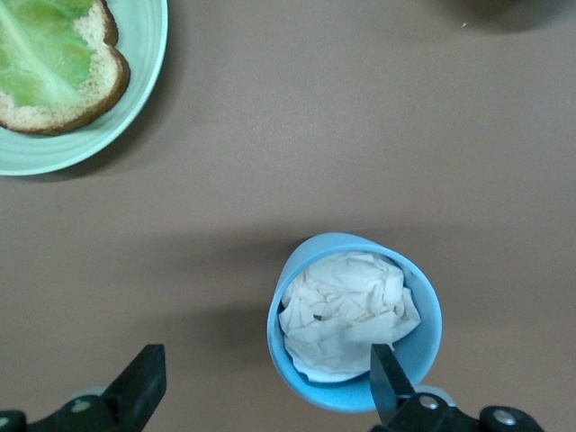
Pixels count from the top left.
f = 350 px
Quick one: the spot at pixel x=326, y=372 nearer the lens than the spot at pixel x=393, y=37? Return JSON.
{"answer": true}
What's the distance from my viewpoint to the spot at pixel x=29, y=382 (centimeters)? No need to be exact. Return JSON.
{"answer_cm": 26}
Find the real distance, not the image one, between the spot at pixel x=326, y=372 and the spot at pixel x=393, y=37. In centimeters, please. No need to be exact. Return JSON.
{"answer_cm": 22}
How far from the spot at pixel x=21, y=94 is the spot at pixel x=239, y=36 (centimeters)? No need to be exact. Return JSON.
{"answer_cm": 14}
